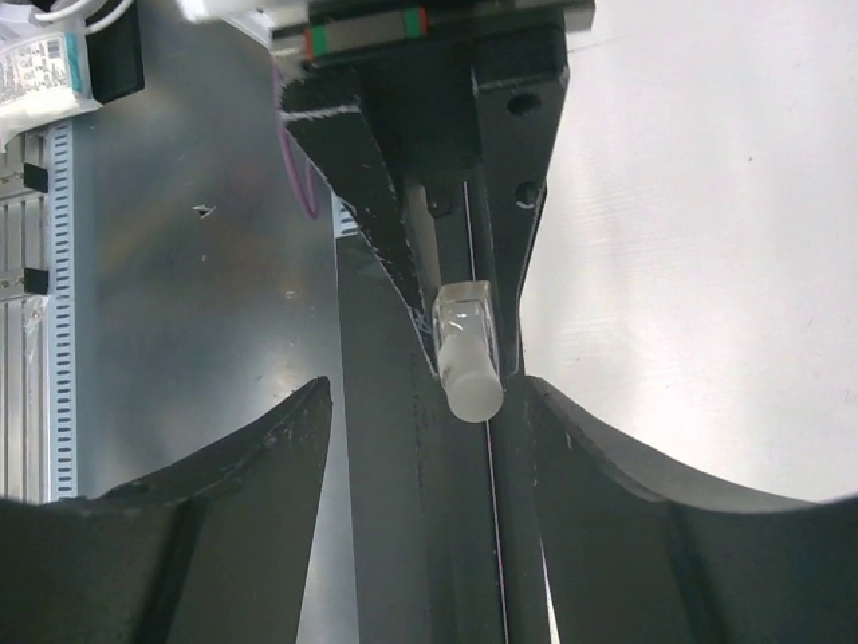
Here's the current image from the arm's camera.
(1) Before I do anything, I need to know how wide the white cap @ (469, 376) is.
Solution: ~0.6 in.
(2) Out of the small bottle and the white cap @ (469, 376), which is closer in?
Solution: The white cap.
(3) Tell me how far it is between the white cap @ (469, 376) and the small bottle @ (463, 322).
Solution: ~1.4 in.
